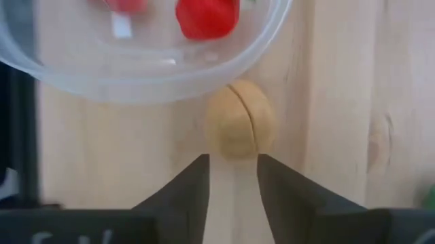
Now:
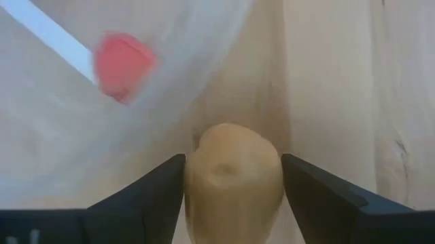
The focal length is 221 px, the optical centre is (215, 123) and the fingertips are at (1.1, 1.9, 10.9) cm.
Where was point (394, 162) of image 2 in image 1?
[382, 131]
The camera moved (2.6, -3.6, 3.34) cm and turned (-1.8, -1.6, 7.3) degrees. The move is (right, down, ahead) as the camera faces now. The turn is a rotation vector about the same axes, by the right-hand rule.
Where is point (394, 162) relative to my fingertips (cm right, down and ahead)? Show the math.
Same point in image 1: (382, 131)
Lens distortion: small
Corrected for the turn = (382, 131) rotated by (1.8, 1.6, -7.3) degrees = (391, 102)
Shift in y = 102 - 162 = -60 px
Pixels from centre = 102 - 123 = -21 px
Depth = (focal length · move down - pixels from centre · move ahead) / shift = (221 · (-3.6) - (-21) · 3.34) / (-60) = (-795.6 - (-70.14)) / (-60) = -725.46 / (-60) = 12.1 cm
Right of the camera = (x - centre x) · depth / focal length = (394 - 215) · 12.1 / 221 = 9.8 cm
Down from the camera = (y - centre y) · depth / focal length = (162 - 123) · 12.1 / 221 = 2.1 cm
From the fingertips = (right, down, depth) - fingertips = (9.8, 2.1, 12.1) - (1.1, 1.9, 10.9) = (8.7, 0.2, 1.2) cm
Is that point where the fingertips would close? no
